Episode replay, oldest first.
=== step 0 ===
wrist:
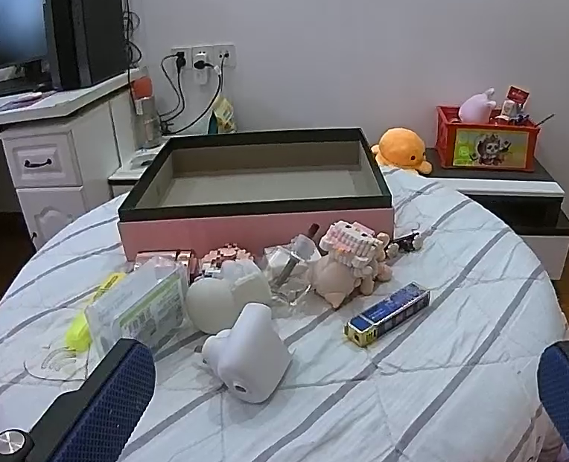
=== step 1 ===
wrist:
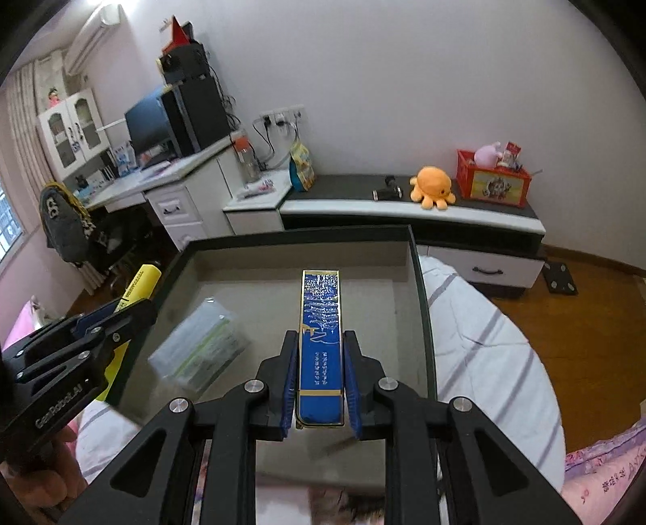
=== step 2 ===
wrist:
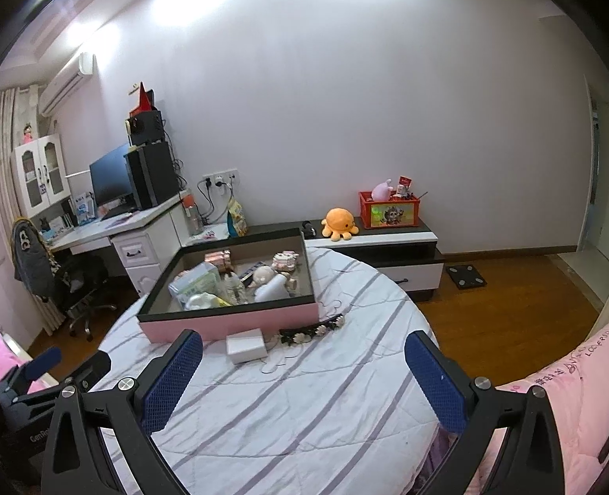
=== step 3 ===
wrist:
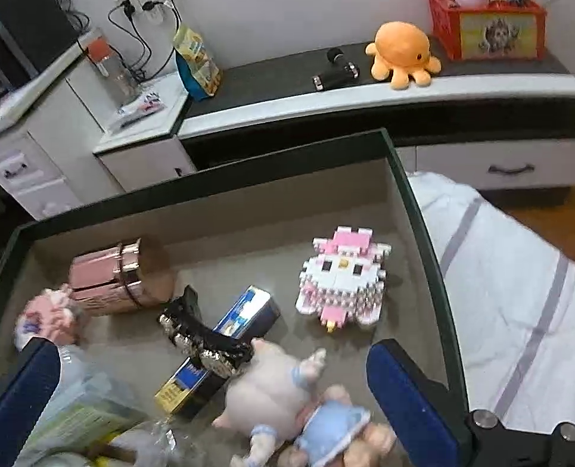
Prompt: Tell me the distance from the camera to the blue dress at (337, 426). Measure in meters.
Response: 0.13 m, roughly.

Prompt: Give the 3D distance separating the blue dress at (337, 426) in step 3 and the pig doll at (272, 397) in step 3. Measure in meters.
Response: My estimate is 0.03 m.

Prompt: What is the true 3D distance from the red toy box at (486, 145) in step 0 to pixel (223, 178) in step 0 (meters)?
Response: 1.05 m or so.

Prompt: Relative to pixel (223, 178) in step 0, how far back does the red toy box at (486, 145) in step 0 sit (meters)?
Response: The red toy box at (486, 145) in step 0 is farther by 0.72 m.

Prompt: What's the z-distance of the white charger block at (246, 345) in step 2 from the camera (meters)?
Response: Approximately 0.29 m.

